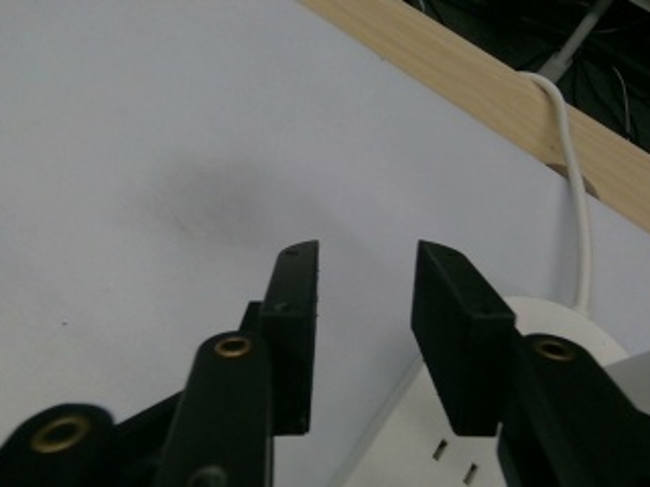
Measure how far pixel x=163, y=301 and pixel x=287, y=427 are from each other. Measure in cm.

13.3 cm

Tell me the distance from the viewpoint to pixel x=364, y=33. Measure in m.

0.304 m

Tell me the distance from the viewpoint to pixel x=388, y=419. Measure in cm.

15.9 cm

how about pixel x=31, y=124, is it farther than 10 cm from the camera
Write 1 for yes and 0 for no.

1

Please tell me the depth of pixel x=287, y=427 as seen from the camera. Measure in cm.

7.9 cm

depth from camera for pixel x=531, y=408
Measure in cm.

6.2 cm

